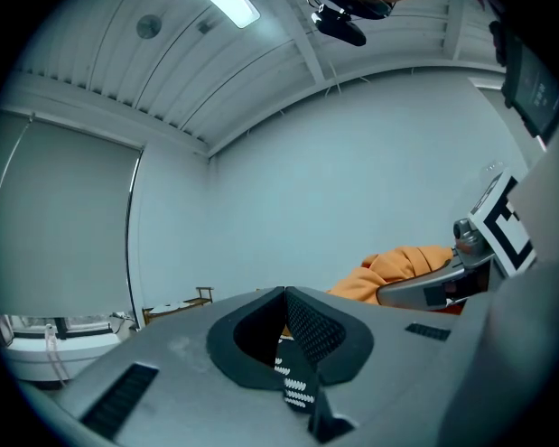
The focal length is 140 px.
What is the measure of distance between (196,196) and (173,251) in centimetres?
84.3

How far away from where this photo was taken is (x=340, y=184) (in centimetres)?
115.1

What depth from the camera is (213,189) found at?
199.0 centimetres

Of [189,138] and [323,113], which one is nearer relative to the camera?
[323,113]

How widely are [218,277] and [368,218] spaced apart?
75.24 inches

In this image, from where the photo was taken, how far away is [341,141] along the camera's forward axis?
1.16 meters

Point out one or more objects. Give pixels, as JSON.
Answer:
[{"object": "cloth", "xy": [401, 266]}]

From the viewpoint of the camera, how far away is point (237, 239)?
164.8 centimetres

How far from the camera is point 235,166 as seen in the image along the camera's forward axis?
5.983 feet

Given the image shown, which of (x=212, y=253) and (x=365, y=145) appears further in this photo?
(x=212, y=253)

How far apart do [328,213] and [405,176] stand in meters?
0.77

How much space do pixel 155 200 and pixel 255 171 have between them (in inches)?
50.82

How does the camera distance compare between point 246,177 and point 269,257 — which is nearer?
point 269,257

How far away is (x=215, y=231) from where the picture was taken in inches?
73.08

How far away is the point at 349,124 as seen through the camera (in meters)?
1.13

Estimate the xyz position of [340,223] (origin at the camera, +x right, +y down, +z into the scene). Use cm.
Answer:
(53.1, 0.1, 111.9)

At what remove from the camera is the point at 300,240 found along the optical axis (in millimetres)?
1273

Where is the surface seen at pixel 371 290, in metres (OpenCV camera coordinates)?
(0.123, 0.090, 0.151)
